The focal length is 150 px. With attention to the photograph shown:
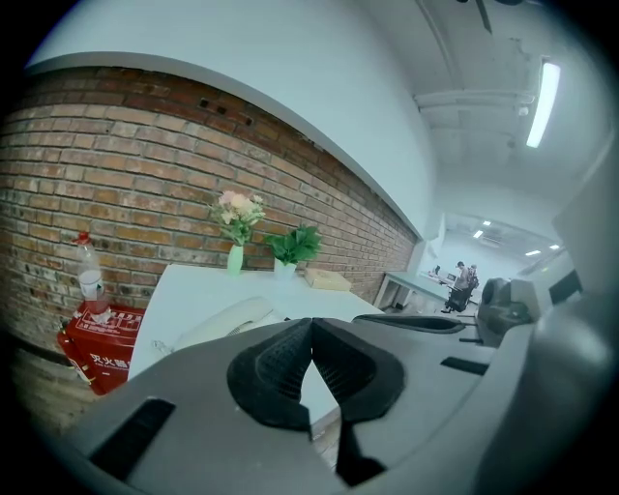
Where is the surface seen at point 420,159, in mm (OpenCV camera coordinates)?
(1309, -1024, 1317)

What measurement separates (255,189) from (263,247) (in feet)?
0.890

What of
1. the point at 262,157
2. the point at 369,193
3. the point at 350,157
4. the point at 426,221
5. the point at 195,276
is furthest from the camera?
the point at 426,221

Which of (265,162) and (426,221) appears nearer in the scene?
(265,162)

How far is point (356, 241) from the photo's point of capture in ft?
3.870

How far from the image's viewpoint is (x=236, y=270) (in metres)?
0.547

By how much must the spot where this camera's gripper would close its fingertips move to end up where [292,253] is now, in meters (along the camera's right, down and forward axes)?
(-0.077, -0.020, 0.518)

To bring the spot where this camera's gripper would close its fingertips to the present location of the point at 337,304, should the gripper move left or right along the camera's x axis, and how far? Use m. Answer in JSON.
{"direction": "right", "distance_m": 0.112}

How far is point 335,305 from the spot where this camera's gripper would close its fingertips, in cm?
49.8

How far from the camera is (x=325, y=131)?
1.810 feet

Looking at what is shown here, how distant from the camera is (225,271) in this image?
1.879 feet

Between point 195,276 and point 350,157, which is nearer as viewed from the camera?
point 195,276

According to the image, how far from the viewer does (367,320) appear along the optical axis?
121mm

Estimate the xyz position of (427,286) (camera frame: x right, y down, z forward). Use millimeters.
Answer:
(1361, 466, 1381)

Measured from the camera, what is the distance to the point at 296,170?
681mm

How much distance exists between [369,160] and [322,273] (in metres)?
0.741

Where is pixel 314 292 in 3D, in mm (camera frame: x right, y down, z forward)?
(29, 208, 639)

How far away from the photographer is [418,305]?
2.639m

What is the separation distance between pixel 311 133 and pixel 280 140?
14.5 cm

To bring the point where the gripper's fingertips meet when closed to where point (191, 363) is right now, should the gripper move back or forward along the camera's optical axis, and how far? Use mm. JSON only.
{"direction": "back", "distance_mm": 67}

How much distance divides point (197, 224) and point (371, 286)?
5.886 ft

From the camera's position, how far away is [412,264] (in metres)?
2.565

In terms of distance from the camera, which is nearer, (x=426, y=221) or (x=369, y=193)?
(x=369, y=193)

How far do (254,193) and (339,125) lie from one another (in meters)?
0.526

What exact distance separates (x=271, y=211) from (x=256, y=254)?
0.715 feet

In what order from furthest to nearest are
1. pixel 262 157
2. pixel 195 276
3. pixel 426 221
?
pixel 426 221, pixel 262 157, pixel 195 276

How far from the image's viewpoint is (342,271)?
3.850 ft
